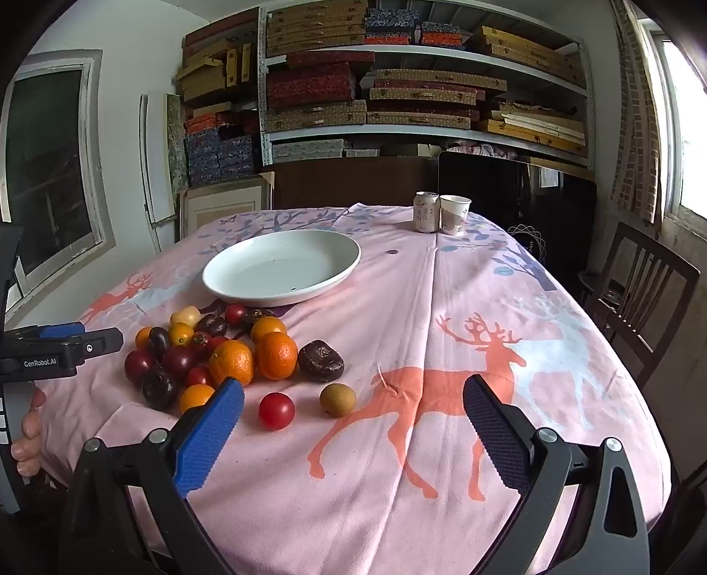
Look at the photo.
Depth order question: does the pink tablecloth near (442, 283) come after the small brown fruit near (338, 399) going away from the camera? yes
Estimate the real-world distance between the point at (441, 491) and the small brown fruit near (338, 399). Use mm. No need to be exact. Reply in plain English. Roughly 106 millimetres.
What's the range from the camera to the point at (395, 482)? Use mm. No need to be exact. Reply in plain English. Around 147 millimetres.
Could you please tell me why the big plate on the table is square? The plate on the table is actually oval or round rather than square.
Give an estimate of the distance between the red tomato near (276, 410) and the pink tablecloth near (442, 283). Use mm. No need to be exact. Reply in plain English. They're about 301 millimetres apart.
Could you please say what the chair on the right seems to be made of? It seems to be made of dark wood.
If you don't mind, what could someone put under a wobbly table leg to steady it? A folded piece of cardboard.
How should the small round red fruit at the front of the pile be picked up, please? Gently, without squeezing it hard.
